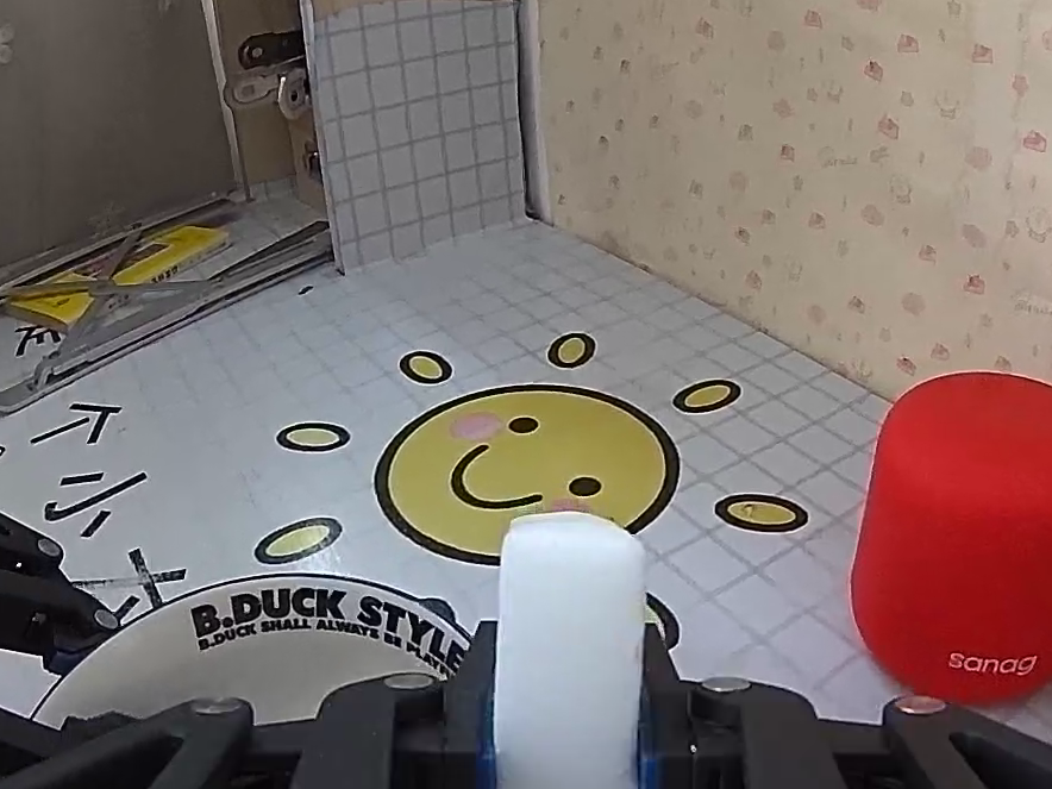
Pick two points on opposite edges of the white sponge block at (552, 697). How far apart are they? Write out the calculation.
True span ≈ 1.7 cm
Endpoints: (495, 696), (640, 700)
Apparent span = √((640 − 495)² + (700 − 696)²) = 145 px
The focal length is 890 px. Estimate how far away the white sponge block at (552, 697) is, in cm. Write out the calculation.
Depth = focal length × true span ÷ apparent span = 890 × 1.7 ÷ 145 = 10.4 cm
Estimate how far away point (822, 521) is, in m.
0.322
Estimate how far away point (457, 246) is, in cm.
55.1
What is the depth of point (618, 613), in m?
0.100
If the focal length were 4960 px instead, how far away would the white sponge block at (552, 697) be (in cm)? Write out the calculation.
Depth = focal length × true span ÷ apparent span = 4960 × 1.7 ÷ 145 = 58.2 cm
